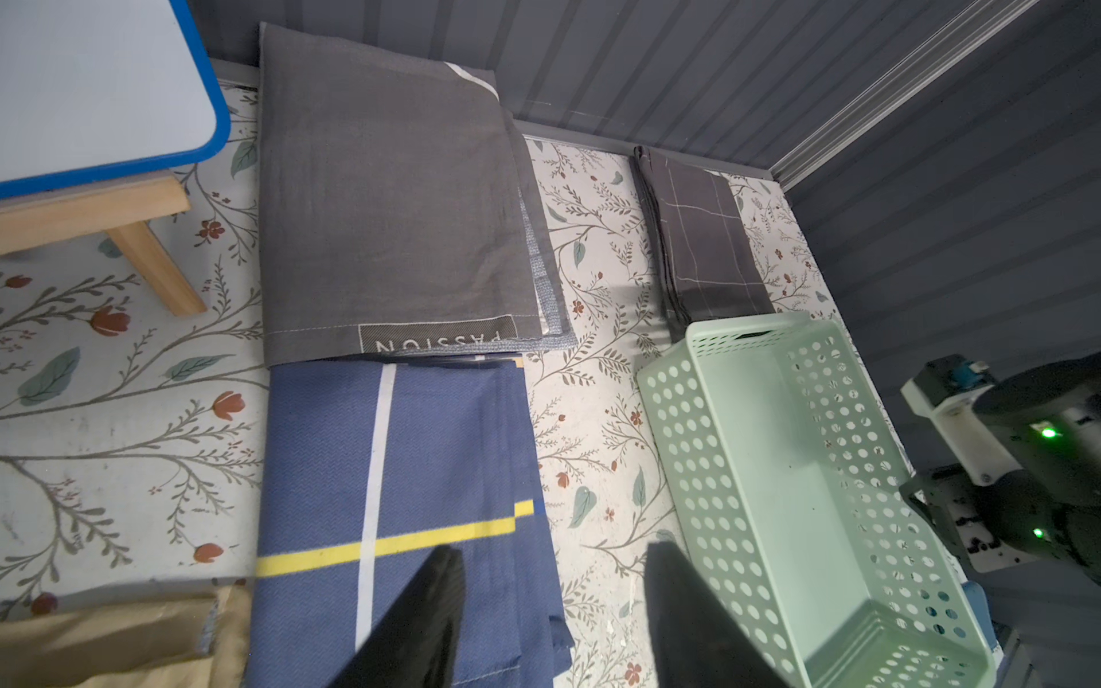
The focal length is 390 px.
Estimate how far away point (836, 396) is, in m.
0.454
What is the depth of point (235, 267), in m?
0.255
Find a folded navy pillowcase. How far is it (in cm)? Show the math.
Pixel: (417, 446)
Edge pixels: (259, 523), (548, 523)
Apparent size = 548 - 259 = 289 px
Real size ≈ 17.3 cm
Distance = focal length * real size / apparent size = 390 * 17.3 / 289 = 23.3 cm
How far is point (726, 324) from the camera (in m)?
0.341
